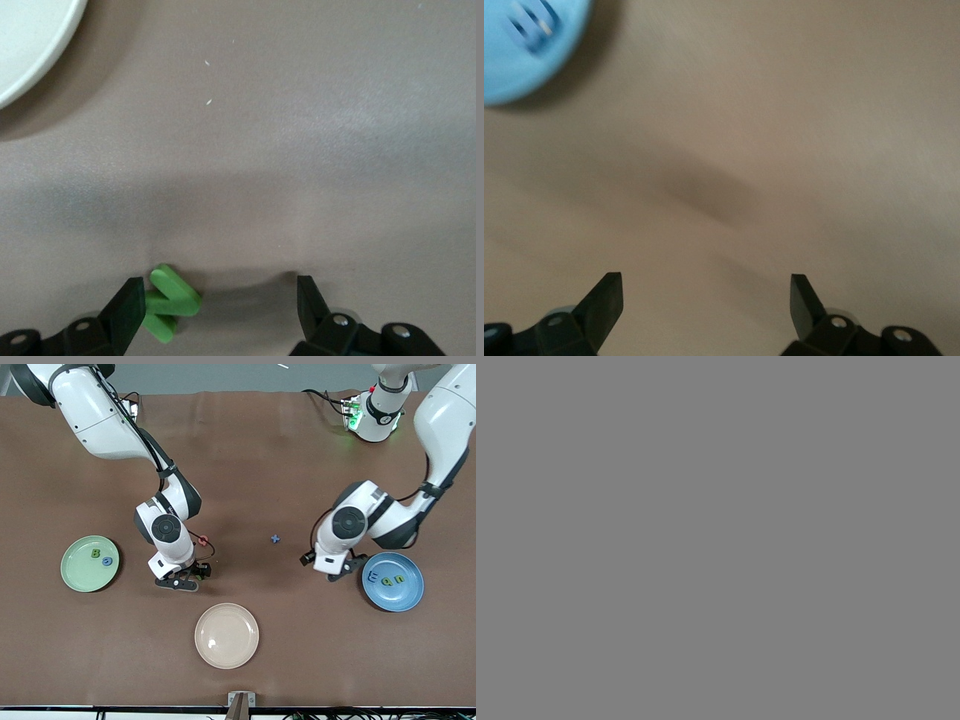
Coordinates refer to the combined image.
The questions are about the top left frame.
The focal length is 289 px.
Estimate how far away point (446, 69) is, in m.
0.151
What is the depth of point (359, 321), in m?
0.157
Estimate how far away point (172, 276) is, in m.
0.153
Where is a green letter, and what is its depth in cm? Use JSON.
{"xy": [168, 303], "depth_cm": 15.2}
